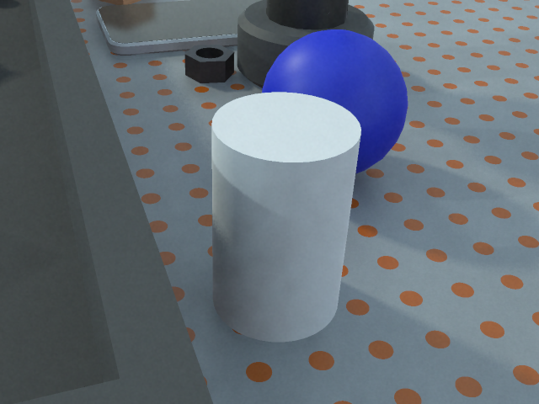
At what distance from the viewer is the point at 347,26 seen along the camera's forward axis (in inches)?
15.16

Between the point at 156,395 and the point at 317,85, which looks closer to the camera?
the point at 156,395

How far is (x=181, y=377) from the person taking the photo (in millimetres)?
117

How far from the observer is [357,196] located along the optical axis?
0.303 meters

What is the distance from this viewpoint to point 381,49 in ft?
0.949

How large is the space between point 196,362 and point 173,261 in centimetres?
14.2

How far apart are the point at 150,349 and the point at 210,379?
9.5 cm

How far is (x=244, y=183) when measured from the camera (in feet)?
0.642

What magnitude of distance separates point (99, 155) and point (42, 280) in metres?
0.085

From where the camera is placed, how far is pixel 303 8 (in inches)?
14.64

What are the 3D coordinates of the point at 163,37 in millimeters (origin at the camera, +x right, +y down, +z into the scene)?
(-68, -105, 431)

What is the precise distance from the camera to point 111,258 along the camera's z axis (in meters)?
0.143

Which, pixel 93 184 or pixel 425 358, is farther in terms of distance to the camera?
pixel 425 358

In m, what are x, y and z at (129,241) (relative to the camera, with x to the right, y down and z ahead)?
(-0.031, 0.009, 0.148)

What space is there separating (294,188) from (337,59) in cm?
10.1

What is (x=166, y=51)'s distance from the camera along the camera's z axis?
1.417 feet
